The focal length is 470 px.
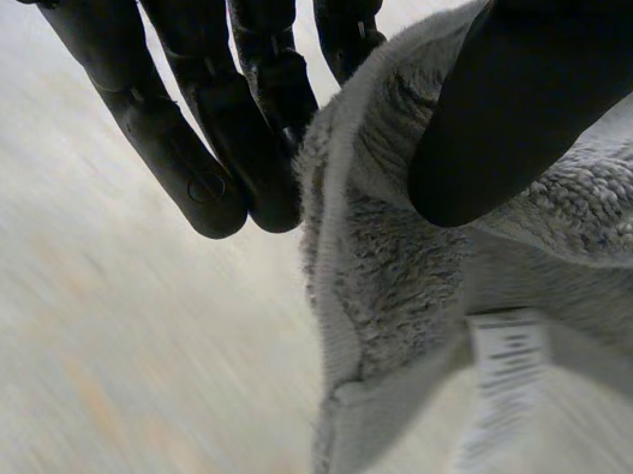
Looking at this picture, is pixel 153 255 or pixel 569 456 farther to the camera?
pixel 153 255

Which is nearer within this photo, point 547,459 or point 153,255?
point 547,459

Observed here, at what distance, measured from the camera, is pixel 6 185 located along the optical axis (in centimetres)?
58.2

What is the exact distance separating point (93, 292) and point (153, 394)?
135 millimetres

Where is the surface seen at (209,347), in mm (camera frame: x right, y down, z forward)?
(-108, 112, 482)

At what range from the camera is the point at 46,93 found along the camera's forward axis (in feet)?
2.08

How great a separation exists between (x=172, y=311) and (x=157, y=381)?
0.07 m

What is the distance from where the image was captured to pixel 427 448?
430 mm

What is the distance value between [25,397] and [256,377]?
0.23 m

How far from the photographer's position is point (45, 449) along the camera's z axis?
455 millimetres

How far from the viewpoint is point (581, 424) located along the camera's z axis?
432 millimetres

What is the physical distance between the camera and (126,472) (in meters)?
0.44

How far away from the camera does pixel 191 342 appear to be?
486 millimetres

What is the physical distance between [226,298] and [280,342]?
2.99 inches

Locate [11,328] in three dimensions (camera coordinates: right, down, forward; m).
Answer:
(-0.325, 0.097, 0.508)

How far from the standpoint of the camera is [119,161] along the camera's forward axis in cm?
58.3
